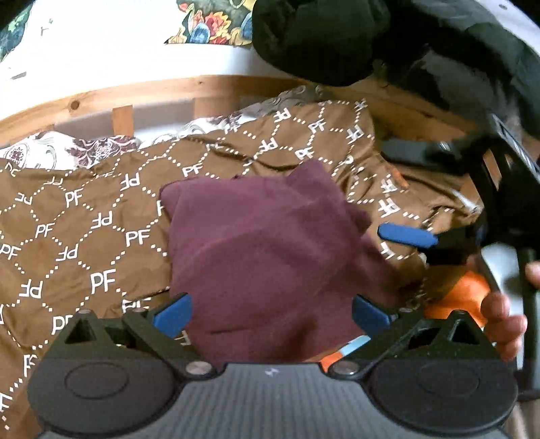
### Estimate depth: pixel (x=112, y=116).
41.1 centimetres

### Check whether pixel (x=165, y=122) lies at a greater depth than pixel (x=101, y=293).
Yes

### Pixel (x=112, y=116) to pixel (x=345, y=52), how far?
47.7 centimetres

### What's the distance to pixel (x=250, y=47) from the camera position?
54.0 centimetres

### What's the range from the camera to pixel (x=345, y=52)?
33.2 centimetres

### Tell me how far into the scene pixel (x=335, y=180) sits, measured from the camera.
36.6 centimetres

